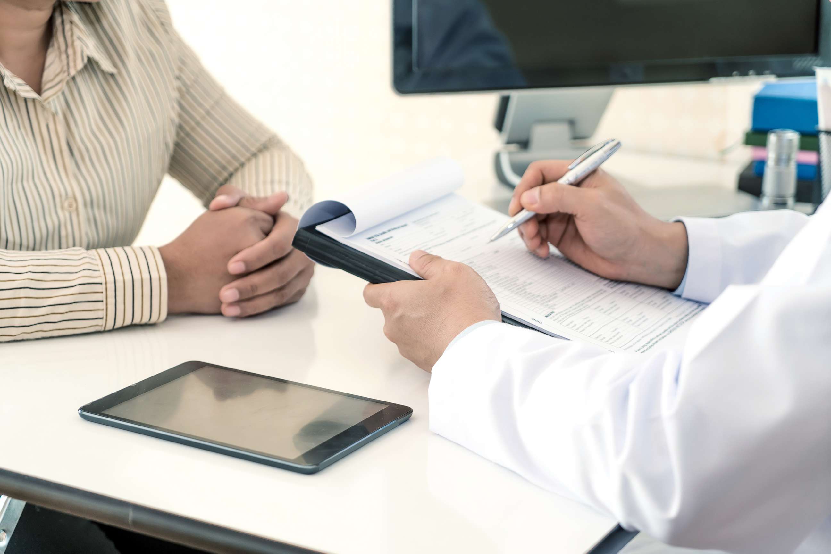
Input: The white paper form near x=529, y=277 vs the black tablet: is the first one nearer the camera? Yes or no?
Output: no
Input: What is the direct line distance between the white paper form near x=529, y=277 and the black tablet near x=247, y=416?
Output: 26.3 centimeters
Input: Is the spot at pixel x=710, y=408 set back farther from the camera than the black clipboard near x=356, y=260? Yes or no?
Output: no
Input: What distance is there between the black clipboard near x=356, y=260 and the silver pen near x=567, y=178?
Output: 20.6 centimeters
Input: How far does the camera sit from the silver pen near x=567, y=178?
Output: 95.3 centimeters
